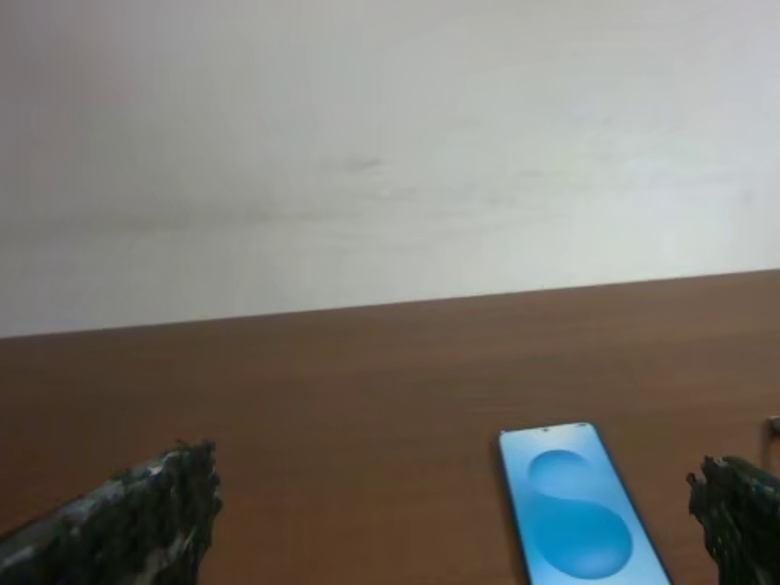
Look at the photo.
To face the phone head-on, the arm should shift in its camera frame down.
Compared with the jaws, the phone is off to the right.
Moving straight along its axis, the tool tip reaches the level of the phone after 14.0 centimeters.
